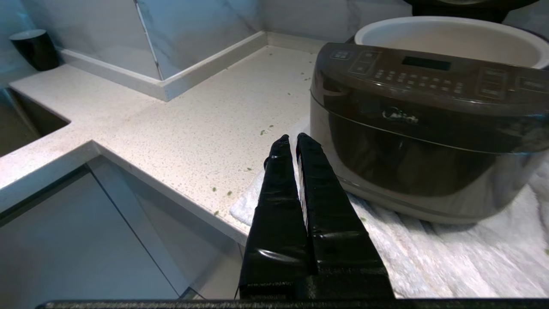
Input: 6 inches: is the spot at pixel (366, 216) farther than that from the camera?
[1] No [2] Yes
Output: 2
Input: 4 inches: is the spot at pixel (513, 99) farther than that from the camera?
[1] Yes [2] No
Output: 1
Input: 10 inches: is the spot at pixel (250, 45) farther than that from the camera?
[1] Yes [2] No
Output: 1
Input: 40 inches: is the spot at pixel (31, 280) farther than that from the camera?
[1] Yes [2] No
Output: 2
Input: 4.7 inches: is the spot at pixel (422, 129) farther than that from the camera?
[1] Yes [2] No
Output: 1
Input: 8 inches: is the spot at pixel (462, 46) farther than that from the camera?
[1] No [2] Yes
Output: 2
Input: Could you estimate how far the spot at pixel (119, 219) is from the camera?
[1] 44.4 inches [2] 26.1 inches
Output: 2
